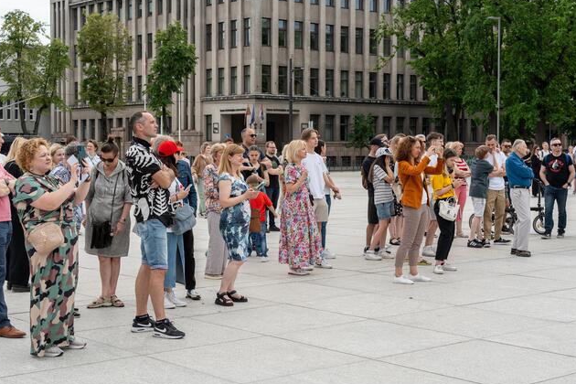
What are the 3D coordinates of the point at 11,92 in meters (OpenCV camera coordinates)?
(-22.32, -8.00, 73.46)

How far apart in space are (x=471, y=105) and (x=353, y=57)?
802 inches

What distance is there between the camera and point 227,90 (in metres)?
70.0

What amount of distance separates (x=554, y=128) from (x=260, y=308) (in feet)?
228

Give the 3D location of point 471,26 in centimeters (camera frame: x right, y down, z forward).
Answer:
(1075, -973, 5366)

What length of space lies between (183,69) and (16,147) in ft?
122

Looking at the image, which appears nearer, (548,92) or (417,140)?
(417,140)

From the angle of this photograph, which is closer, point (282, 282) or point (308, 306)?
point (308, 306)

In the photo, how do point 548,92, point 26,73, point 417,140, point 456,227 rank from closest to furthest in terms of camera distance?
1. point 417,140
2. point 456,227
3. point 548,92
4. point 26,73

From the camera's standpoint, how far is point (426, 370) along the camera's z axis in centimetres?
695

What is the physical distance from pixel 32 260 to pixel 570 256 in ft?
31.9

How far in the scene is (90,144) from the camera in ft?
53.7

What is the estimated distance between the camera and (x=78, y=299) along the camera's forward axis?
1033cm

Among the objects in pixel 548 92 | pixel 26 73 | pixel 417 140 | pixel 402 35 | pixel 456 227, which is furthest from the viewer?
pixel 26 73

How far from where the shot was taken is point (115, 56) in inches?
3052

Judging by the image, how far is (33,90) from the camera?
74414 millimetres

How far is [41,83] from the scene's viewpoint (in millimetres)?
75104

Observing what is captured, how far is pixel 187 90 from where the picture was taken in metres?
73.4

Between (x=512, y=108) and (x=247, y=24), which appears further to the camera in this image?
(x=247, y=24)

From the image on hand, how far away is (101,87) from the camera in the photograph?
73.0 metres

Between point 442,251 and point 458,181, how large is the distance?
9.04 ft

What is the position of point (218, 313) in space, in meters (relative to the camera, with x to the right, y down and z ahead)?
(-0.73, 1.26, 9.50)

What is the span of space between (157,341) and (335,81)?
6562 cm
